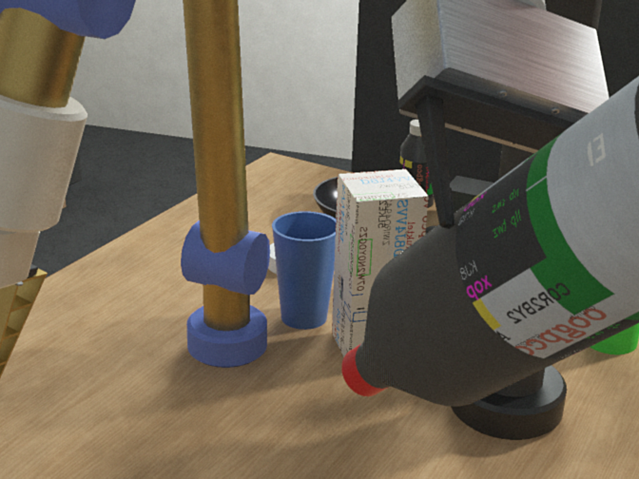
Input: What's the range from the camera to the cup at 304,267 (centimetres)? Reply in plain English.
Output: The cup at 304,267 lies at roughly 105.5 centimeters from the camera.
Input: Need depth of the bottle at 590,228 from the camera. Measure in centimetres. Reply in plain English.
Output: The bottle at 590,228 lies at roughly 39.3 centimeters from the camera.
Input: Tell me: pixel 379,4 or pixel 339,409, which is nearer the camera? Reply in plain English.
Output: Of pixel 379,4 and pixel 339,409, the shallower in depth is pixel 339,409.
